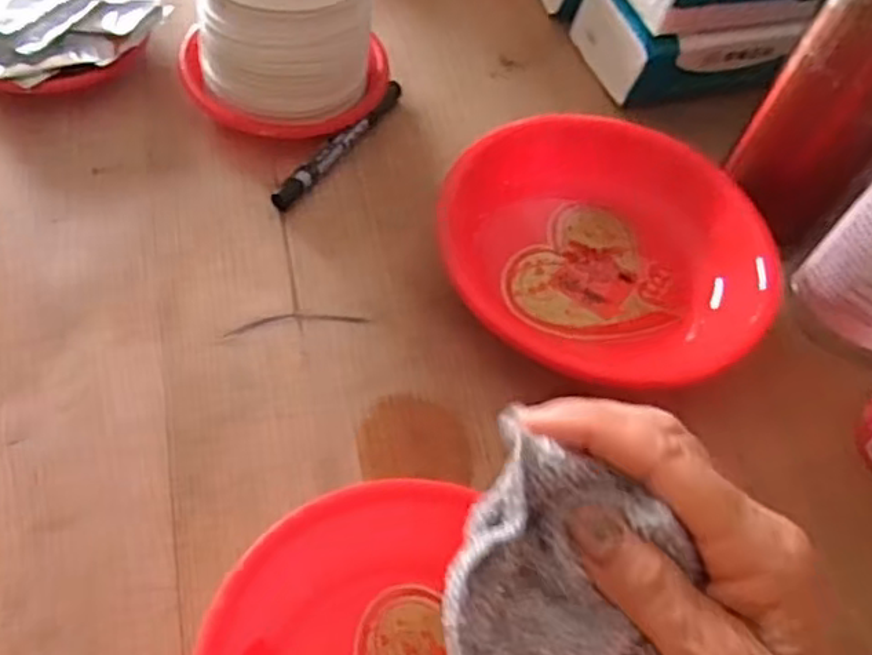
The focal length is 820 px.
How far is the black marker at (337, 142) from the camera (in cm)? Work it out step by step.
Edge pixels: (273, 206), (401, 87)
Actual size across the view ≈ 11.7 cm
Size in the image = √((401 − 273)² + (206 − 87)²) = 175 px
Depth = focal length × actual size ÷ size in the image = 820 × 11.7 ÷ 175 = 54.8 cm
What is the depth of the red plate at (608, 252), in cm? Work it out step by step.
Edge pixels: (440, 252), (778, 252)
Actual size across the view ≈ 19.9 cm
Size in the image = 778 − 440 = 338 px
Depth = focal length × actual size ÷ size in the image = 820 × 19.9 ÷ 338 = 48.3 cm
